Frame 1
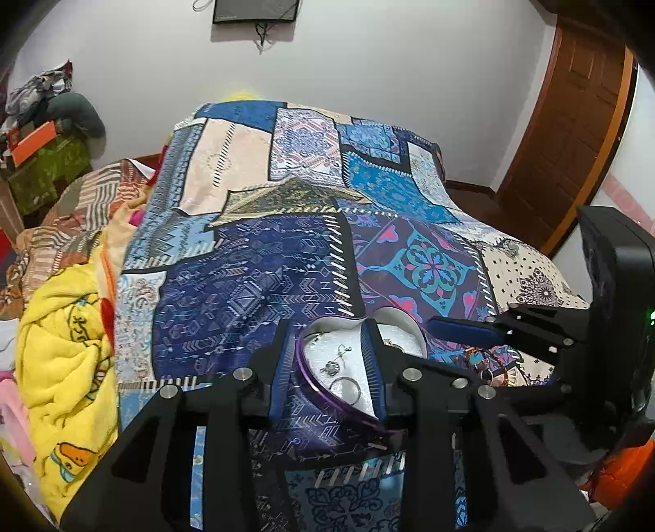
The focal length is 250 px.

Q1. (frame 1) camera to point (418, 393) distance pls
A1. 6.8 cm.

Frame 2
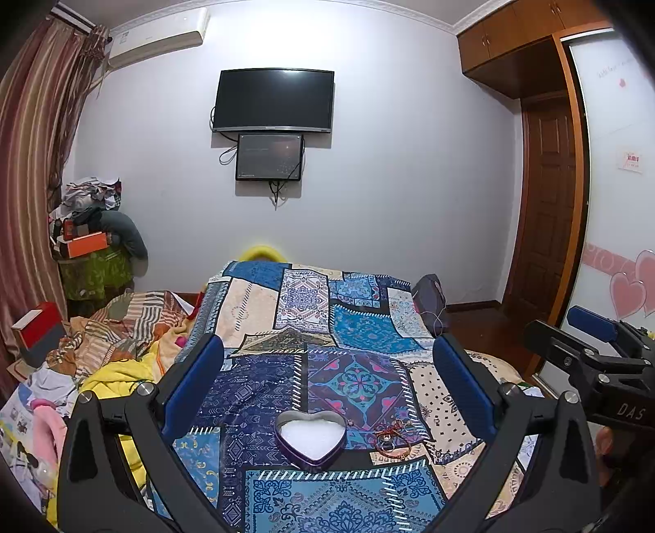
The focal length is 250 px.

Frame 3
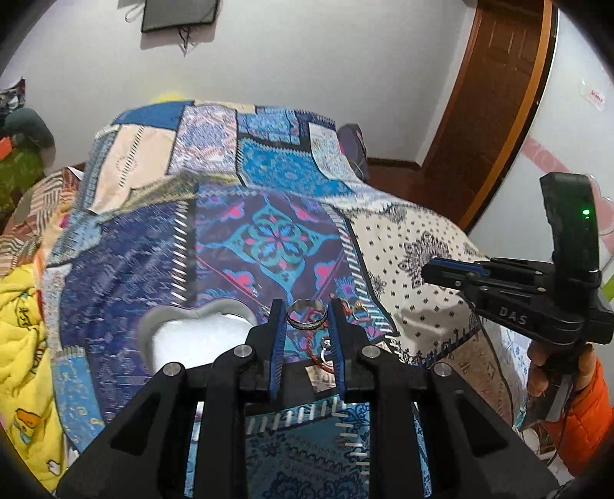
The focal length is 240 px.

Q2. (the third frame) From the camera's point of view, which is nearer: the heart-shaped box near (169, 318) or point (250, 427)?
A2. Point (250, 427).

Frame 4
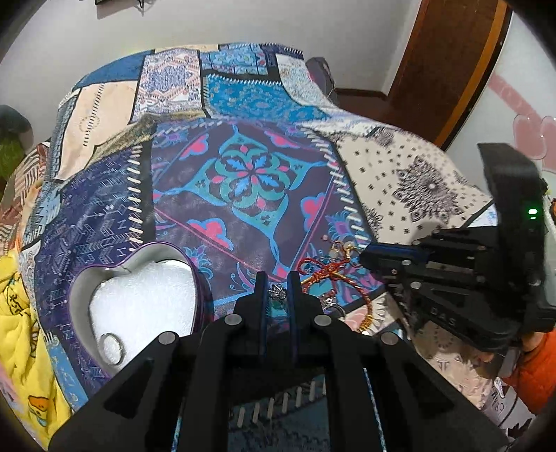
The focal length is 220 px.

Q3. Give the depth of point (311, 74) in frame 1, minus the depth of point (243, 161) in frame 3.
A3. 51.5 cm.

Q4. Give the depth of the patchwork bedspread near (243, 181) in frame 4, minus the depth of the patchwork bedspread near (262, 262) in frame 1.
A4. -4.2 cm.

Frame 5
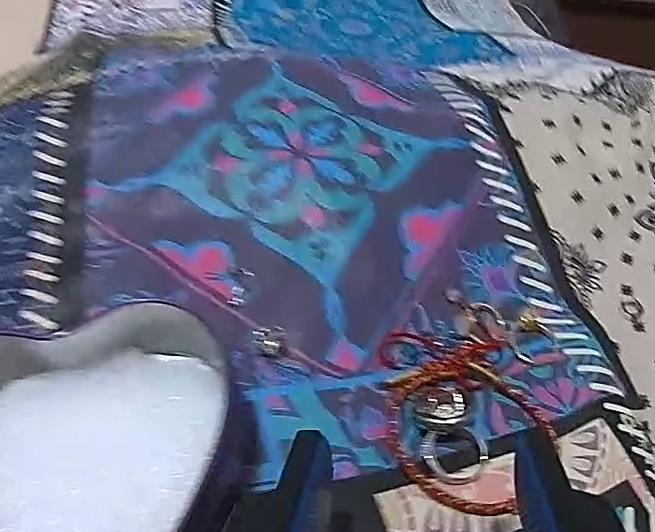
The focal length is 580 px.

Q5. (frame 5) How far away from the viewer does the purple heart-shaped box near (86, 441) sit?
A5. 14.3 cm.

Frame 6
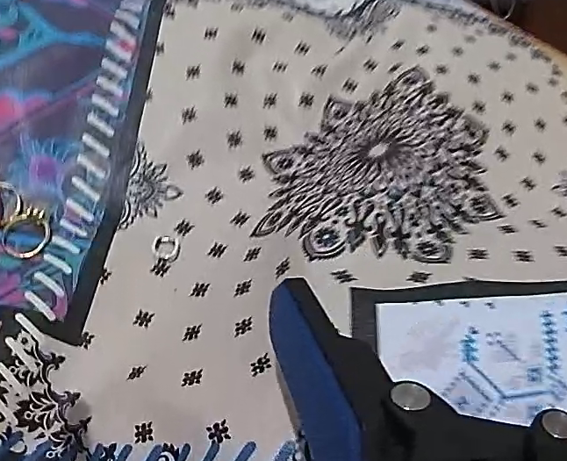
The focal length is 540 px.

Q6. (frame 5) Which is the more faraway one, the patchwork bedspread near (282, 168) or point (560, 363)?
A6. The patchwork bedspread near (282, 168).

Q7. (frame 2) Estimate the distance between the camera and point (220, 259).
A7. 156.8 cm.

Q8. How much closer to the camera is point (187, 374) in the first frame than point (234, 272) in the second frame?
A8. 66.2 cm.

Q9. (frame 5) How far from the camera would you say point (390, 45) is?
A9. 48.9 cm.

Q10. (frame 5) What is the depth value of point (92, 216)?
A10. 22.6 cm.

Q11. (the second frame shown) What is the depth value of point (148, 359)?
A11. 50.7 cm.

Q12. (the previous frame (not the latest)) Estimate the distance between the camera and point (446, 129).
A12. 26.6 cm.

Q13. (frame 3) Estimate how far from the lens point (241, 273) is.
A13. 23.8 cm.

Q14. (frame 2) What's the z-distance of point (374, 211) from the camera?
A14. 162.9 cm.

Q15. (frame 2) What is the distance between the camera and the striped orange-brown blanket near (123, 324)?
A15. 76.7 cm.

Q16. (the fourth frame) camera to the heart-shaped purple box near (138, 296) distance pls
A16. 11.1 cm.

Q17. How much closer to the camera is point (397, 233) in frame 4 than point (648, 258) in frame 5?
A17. 3.5 cm.

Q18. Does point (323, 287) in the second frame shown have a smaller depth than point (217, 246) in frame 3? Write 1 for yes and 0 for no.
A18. 0

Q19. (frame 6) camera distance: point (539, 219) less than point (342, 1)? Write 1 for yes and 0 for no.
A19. 1

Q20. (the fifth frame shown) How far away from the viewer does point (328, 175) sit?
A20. 24.0 cm.

